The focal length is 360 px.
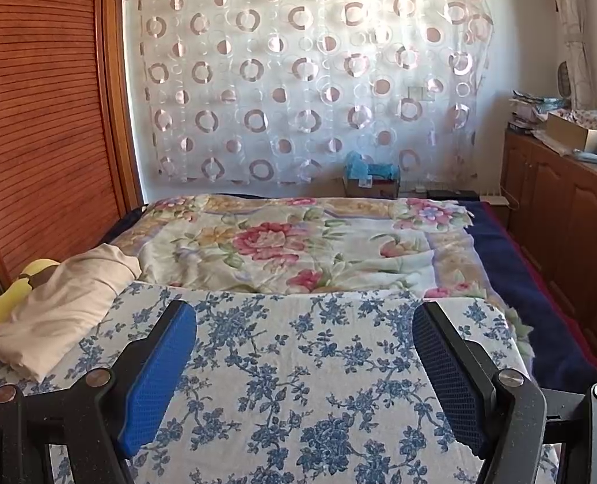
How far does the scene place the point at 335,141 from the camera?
2033 mm

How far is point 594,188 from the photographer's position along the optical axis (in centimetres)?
106.6

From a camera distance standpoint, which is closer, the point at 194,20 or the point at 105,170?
the point at 105,170

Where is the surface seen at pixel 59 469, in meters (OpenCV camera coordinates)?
(-0.217, 0.213, 0.223)

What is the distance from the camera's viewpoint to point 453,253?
105.0 centimetres

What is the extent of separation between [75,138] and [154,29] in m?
1.258

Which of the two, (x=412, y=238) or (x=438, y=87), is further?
(x=438, y=87)

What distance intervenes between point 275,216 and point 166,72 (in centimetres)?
133.2

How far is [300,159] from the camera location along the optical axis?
6.895 ft

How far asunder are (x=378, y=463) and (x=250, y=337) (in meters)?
0.210

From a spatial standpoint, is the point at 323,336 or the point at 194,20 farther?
the point at 194,20

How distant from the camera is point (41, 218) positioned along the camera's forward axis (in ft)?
2.969

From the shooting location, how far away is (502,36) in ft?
5.260

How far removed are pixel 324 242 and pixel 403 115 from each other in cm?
114.3

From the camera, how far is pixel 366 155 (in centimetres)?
204.0

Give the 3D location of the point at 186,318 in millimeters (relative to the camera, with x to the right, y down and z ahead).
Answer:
(-37, 26, 115)

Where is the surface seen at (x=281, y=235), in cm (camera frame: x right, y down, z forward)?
(-6.0, -2.3, 125.3)

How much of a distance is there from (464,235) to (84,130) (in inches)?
55.02

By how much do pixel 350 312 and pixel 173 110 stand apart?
204.1 cm

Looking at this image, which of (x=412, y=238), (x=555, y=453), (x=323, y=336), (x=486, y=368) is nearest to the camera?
(x=486, y=368)

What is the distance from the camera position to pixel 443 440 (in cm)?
25.6

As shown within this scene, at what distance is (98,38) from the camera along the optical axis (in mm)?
1037

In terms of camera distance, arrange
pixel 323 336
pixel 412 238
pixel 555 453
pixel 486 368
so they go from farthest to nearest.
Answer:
pixel 412 238
pixel 323 336
pixel 555 453
pixel 486 368
